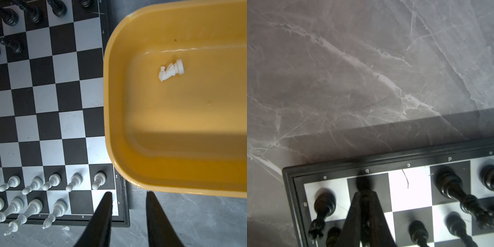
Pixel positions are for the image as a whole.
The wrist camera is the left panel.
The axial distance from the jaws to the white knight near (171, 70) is 0.120 meters.
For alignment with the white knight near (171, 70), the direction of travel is right.
